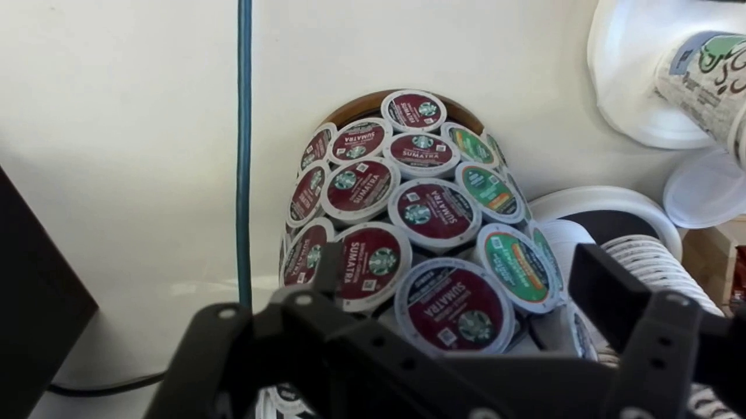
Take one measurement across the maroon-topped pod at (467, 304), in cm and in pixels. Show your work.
Real size ~ 5.1 cm
Edge pixels: (394, 308), (511, 303)
Size in pixels = sqrt((511 - 394)**2 + (308 - 303)**2) = 117 px
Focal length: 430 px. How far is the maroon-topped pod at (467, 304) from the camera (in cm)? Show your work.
Depth = focal length * real size / size in pixels = 430 * 5.1 / 117 = 18.7 cm
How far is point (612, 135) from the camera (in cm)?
40.4
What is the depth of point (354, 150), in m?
0.305
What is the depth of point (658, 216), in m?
0.430
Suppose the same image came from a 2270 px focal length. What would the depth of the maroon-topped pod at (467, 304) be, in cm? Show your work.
Depth = focal length * real size / size in pixels = 2270 * 5.1 / 117 = 98.9 cm
